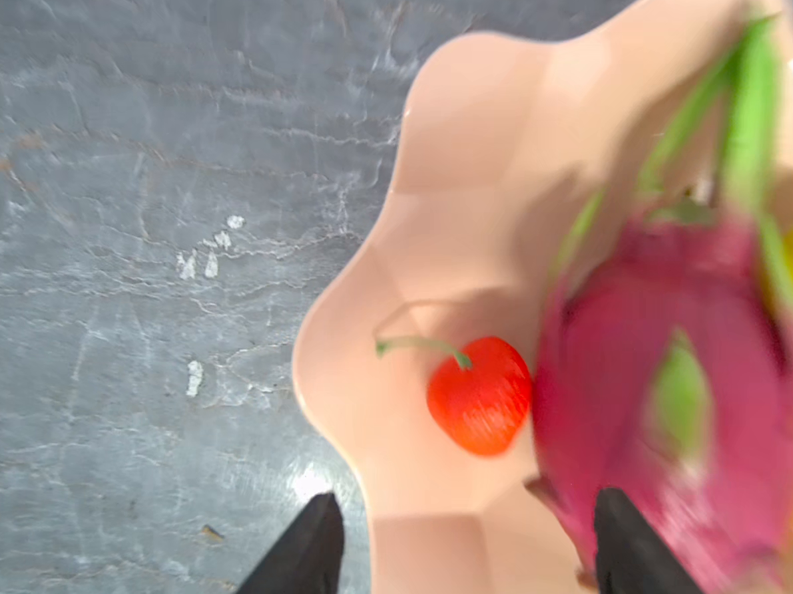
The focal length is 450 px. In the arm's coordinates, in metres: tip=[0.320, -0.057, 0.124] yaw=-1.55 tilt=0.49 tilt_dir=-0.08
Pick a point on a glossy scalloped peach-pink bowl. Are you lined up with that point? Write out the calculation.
Glossy scalloped peach-pink bowl: at (477, 149)
Where the gripper would land: (440, 416)
Offset right in the picture ~ 0.013 m
Offset up in the picture ~ 0.092 m
Picture right, in the arm's axes = (cos(yaw), sin(yaw)) = (cos(-1.55), sin(-1.55)) = (0.021, -1.000)
Picture up, in the arm's axes = (-sin(yaw), cos(yaw)) = (1.000, 0.021)
Move = offset right * picture right + offset up * picture up = 0.013 * (0.021, -1.000) + 0.092 * (1.000, 0.021) = (0.092, -0.011) m
New position = tip + move = (0.320, -0.057) + (0.092, -0.011) = (0.412, -0.068) m
Distance to move = sqrt(0.092**2 + (-0.011)**2) = 0.093 m
Lined up (within 0.02 m)? 0.093 >= 0.02, so no
